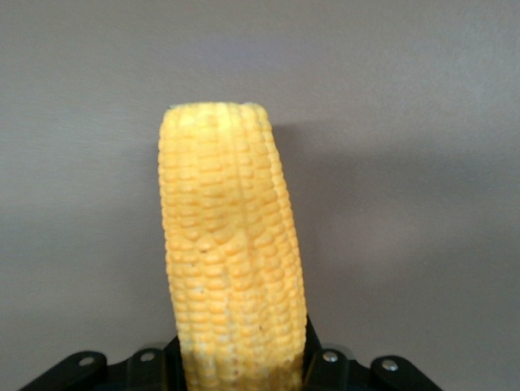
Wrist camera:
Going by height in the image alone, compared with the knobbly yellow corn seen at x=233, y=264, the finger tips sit lower.
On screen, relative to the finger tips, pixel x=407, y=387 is lower.
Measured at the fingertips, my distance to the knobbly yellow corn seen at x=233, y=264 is 7 centimetres.
